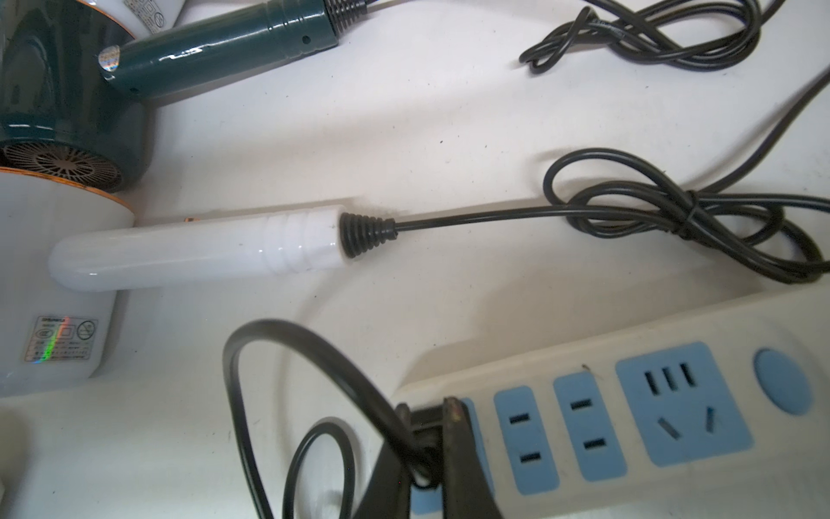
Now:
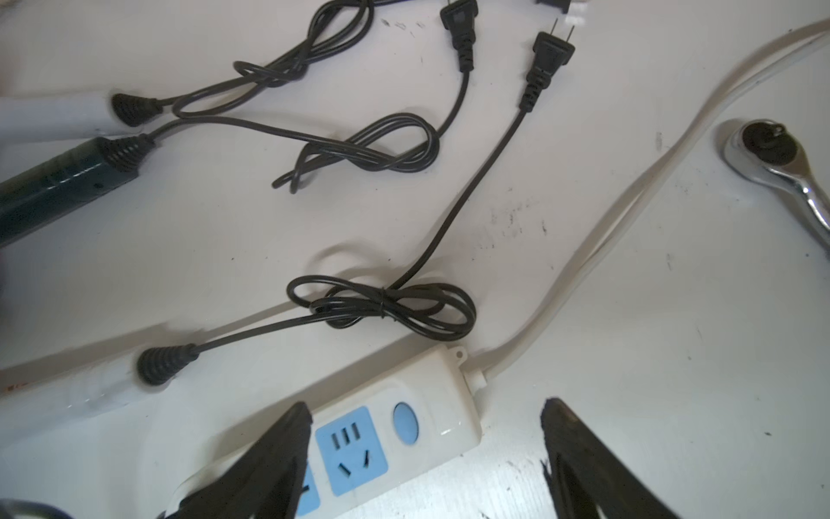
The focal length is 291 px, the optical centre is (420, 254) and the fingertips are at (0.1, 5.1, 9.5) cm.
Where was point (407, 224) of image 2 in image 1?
[695, 132]
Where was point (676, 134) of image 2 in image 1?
out of view
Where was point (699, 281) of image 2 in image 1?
out of view
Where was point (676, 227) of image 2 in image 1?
out of view
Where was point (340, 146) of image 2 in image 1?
[626, 19]
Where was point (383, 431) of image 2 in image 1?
[740, 384]
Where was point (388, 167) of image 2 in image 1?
[674, 57]
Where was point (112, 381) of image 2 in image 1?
[313, 233]
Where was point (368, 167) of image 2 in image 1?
[641, 58]
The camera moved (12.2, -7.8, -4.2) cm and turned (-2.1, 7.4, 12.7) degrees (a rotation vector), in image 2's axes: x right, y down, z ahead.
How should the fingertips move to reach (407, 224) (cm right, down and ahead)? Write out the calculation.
Same point in image 1: (695, 132)
Lens distortion: small
Corrected for the turn = (695, 132) rotated by (2.1, -7.4, -12.7) degrees = (605, 83)
Shift in x = 605 - 407 = 198 px
Pixels from centre = 605 - 420 = 185 px
Depth = (focal length * move right - pixels from centre * move ahead) / shift = (291 * 12.2 - 185 * (-4.2)) / 198 = (3550.2 - (-777)) / 198 = 4327.2 / 198 = 21.9 cm
Right of the camera ≈ -1.0 cm
Down from the camera ≈ -2.1 cm
Offset = (right, down, depth) - fingertips = (-1.0, -2.1, 21.9) - (0.1, 5.1, 9.5) = (-1.1, -7.2, 12.4) cm
Between the fingers? no
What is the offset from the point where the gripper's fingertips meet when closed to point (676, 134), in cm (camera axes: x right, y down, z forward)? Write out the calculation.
Same point in image 1: out of view, so can't triangulate
Estimated depth ≈ 20.3 cm
Right of the camera ≈ 17.8 cm
Down from the camera ≈ -7.8 cm
Offset = (right, down, depth) - fingertips = (17.8, -7.8, 20.3) - (0.1, 5.1, 9.5) = (17.7, -12.9, 10.8) cm
Between the fingers? no
